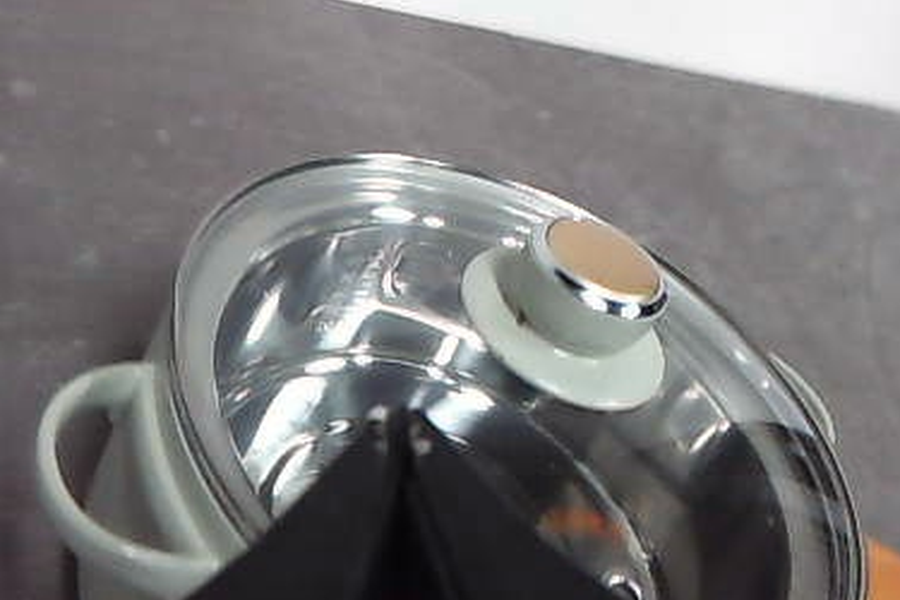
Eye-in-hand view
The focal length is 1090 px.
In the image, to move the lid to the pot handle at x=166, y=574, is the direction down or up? down
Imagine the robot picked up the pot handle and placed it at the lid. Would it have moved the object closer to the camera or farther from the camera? farther
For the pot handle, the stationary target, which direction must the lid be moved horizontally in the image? left
